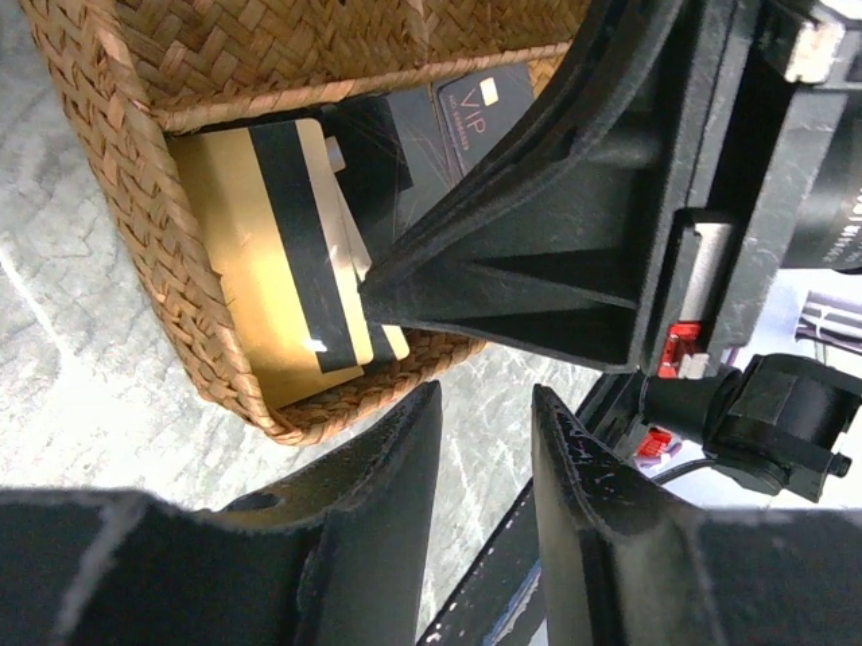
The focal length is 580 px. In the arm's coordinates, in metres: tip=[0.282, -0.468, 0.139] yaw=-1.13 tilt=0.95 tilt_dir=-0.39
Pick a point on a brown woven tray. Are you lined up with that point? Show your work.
Brown woven tray: pixel (167, 66)
Going straight down, the gripper lands at: (331, 328)
Offset right in the image ≈ -0.029 m
Offset up in the image ≈ 0.084 m
Image right, in the arm's axes = (cos(yaw), sin(yaw)) = (cos(-1.13), sin(-1.13)) = (0.427, -0.904)
Image up, in the arm's axes = (-sin(yaw), cos(yaw)) = (0.904, 0.427)
Move = offset right * image right + offset up * image up = -0.029 * (0.427, -0.904) + 0.084 * (0.904, 0.427) = (0.064, 0.062) m
Goal = tip + move = (0.282, -0.468) + (0.064, 0.062) = (0.346, -0.406) m
Length of the move = sqrt(0.064^2 + 0.062^2) = 0.089 m
Lined up (within 0.02 m)? 0.089 >= 0.02, so no
